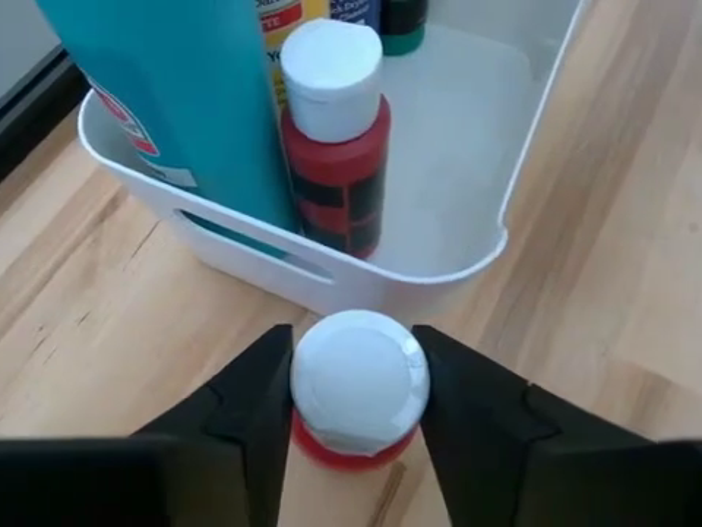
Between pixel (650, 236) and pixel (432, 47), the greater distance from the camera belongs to pixel (432, 47).
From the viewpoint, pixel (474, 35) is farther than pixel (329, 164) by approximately 0.12 m.
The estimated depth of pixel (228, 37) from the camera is 0.11 m.
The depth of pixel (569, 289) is 0.20 m.
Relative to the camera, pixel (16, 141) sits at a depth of 0.23 m.
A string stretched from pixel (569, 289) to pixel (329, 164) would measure 0.12 m.
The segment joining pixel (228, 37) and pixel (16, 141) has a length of 0.19 m.
